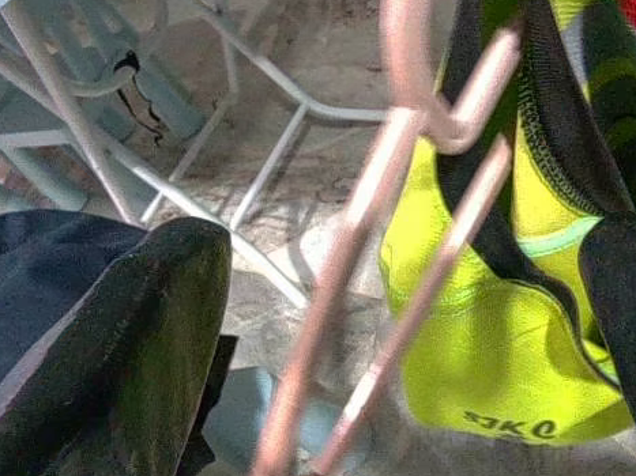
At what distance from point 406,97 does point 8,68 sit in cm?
84.1

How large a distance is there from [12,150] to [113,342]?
4.766 ft

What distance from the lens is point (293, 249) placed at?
1104 mm

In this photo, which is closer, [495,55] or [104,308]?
[104,308]

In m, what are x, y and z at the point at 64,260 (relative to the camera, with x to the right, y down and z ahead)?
(-0.161, 0.014, 0.370)

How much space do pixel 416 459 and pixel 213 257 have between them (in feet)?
2.610

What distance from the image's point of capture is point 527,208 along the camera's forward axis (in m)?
0.158

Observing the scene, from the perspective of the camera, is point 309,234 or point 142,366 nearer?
point 142,366

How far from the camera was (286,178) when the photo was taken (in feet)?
4.019

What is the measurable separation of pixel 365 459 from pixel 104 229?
0.573 metres

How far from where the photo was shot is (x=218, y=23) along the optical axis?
3.422 feet

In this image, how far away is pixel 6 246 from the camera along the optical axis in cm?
40.8

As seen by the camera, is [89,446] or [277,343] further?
[277,343]

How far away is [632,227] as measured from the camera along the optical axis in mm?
84

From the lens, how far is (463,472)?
2.526 ft

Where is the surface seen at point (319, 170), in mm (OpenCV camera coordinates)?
(4, -147, 1198)

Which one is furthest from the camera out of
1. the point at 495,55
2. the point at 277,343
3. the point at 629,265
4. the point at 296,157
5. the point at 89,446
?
the point at 296,157

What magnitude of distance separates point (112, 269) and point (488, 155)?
109mm

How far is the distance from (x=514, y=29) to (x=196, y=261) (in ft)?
0.298

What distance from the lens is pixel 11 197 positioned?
4.404 ft

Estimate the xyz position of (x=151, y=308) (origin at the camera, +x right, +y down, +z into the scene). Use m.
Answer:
(-0.020, 0.008, 0.069)

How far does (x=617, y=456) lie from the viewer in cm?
70.8

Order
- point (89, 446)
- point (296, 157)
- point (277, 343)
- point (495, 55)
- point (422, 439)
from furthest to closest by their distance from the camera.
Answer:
point (296, 157) > point (277, 343) > point (422, 439) > point (495, 55) > point (89, 446)
